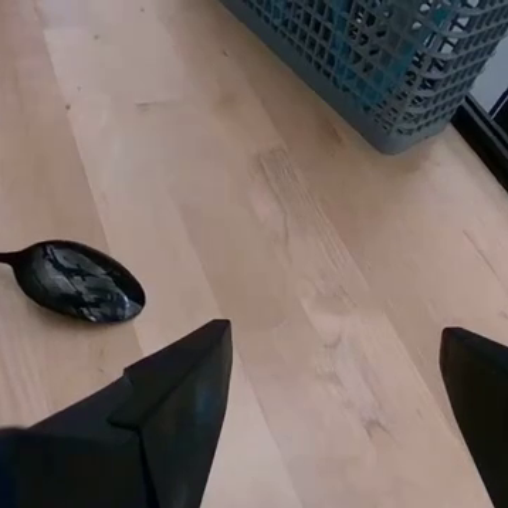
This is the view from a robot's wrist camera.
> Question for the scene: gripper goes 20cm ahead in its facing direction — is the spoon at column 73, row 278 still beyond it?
No.
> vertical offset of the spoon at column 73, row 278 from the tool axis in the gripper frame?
3.7cm down.
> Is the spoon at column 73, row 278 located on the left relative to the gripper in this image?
Yes.
